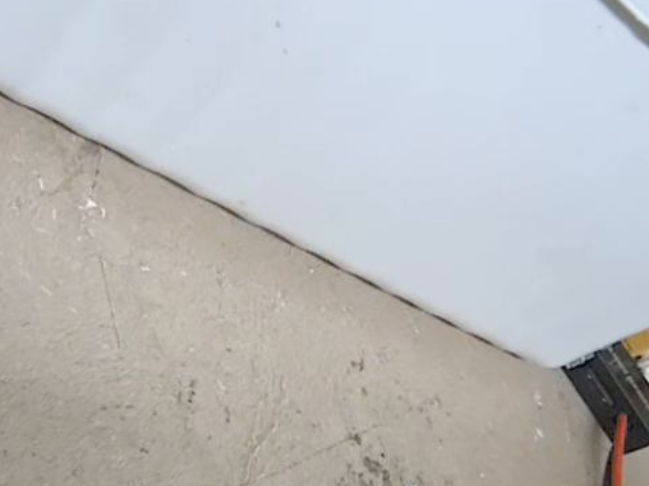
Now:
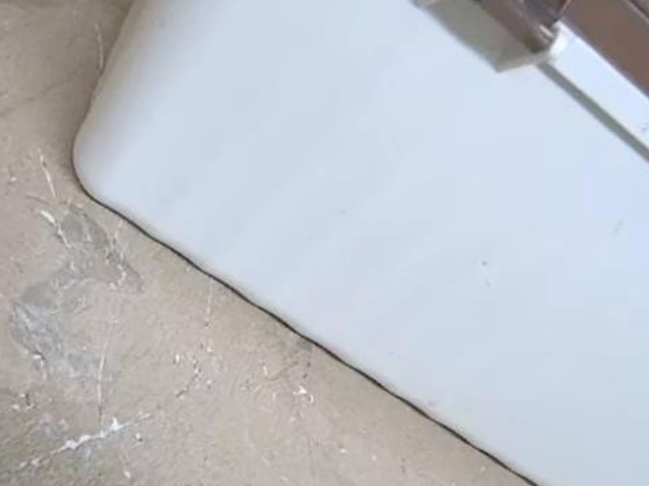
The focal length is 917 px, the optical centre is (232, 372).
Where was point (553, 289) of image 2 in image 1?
[360, 50]
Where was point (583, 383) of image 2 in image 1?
[407, 162]
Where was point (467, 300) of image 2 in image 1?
[264, 73]
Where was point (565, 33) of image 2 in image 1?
out of view
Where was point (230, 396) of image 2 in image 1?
out of view
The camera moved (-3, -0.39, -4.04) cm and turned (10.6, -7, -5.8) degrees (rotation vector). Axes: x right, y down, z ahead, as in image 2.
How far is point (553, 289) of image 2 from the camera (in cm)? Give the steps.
Match in image 1: (360, 50)
Lens distortion: small, but non-square pixels can throw off triangulation
Depth by eye ~ 27.2 cm
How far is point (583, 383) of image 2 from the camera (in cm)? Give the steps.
Match in image 1: (407, 162)
Lens distortion: small, but non-square pixels can throw off triangulation
Depth by eye ~ 30.1 cm
